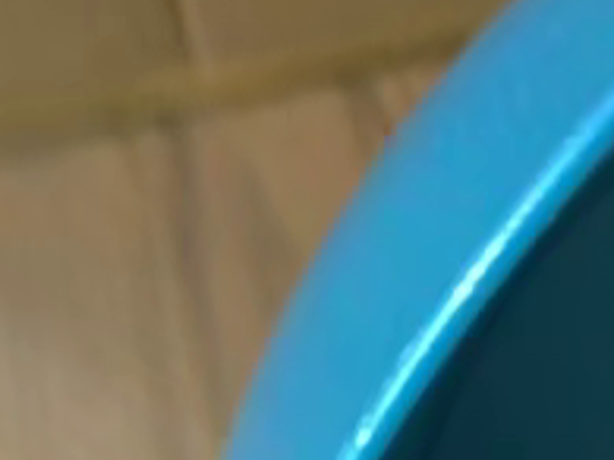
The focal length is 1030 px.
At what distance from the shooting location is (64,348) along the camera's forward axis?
340 millimetres

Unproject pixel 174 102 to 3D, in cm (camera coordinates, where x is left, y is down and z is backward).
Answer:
(5.1, -4.8, -38.8)

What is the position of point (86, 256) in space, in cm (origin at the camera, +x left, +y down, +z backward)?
(7.9, 1.0, -35.9)

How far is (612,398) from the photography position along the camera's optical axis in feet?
0.44

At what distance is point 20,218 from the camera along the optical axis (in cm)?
36.9

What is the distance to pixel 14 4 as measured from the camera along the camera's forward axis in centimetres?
33.6

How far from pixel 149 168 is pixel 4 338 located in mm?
83

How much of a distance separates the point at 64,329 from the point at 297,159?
0.346ft

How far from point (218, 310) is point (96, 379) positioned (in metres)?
0.05

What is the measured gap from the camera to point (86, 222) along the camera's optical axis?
36.7 centimetres

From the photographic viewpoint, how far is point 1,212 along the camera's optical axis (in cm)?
37.1

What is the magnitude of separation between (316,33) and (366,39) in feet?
0.07

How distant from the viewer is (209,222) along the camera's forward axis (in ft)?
1.20

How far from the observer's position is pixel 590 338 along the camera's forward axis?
130mm

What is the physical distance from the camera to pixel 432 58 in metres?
0.40

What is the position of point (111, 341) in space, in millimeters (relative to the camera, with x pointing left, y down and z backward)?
(67, 38, -341)

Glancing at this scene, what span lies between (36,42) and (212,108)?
0.237ft
